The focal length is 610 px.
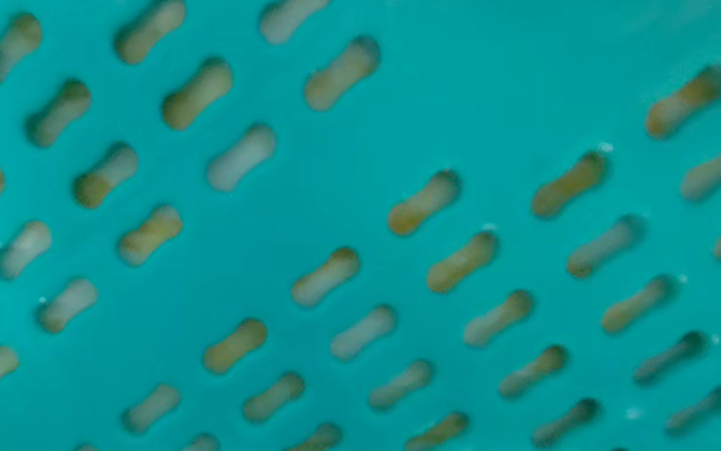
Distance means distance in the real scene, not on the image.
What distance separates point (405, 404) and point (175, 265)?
0.132 feet

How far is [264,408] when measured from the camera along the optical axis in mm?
93

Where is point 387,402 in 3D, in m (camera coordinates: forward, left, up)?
(0.096, -0.004, -0.026)

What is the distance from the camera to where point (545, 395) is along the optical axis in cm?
9.8

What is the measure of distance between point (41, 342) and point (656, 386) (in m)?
0.092

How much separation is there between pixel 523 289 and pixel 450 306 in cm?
1.0

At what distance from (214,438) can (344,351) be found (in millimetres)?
24

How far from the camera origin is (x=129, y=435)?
89mm

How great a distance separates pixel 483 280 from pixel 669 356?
3.1 centimetres

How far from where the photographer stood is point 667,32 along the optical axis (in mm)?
92

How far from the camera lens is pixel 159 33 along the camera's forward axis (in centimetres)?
8.2

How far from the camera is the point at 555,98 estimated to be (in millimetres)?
91

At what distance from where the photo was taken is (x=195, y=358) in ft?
0.291

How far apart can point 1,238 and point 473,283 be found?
6.9 cm

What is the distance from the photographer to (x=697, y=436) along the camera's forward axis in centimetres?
10.3

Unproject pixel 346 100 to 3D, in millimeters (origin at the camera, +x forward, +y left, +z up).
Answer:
(87, 3, 15)

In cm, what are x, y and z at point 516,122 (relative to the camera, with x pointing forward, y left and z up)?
(9.1, -1.9, 1.2)

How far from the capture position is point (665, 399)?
0.332 ft
